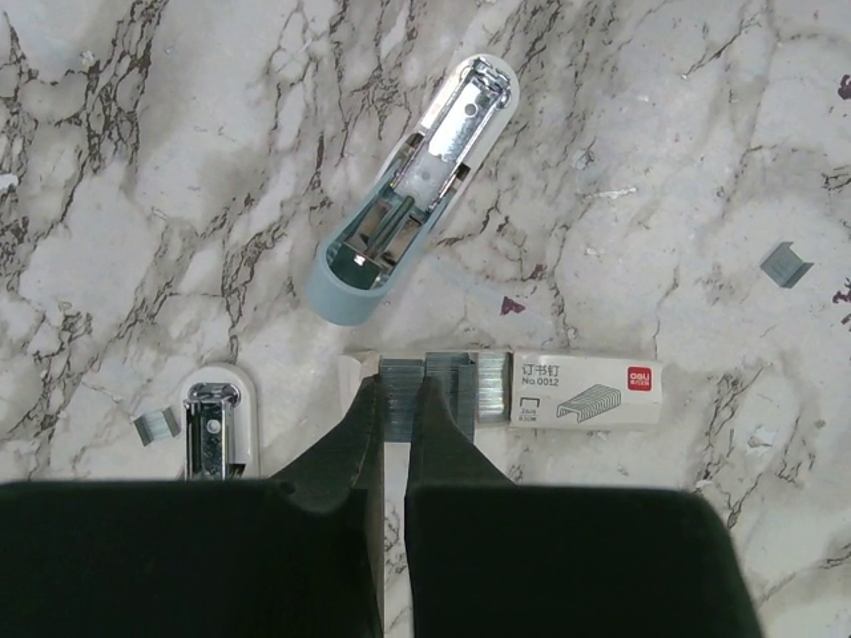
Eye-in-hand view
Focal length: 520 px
the small white oblong box at [560, 391] len: 5.3 cm
the small white oblong box at [560, 391] aperture needed: 2.7 cm
distance from camera to the small white oblong box at [560, 391]: 19.0 cm
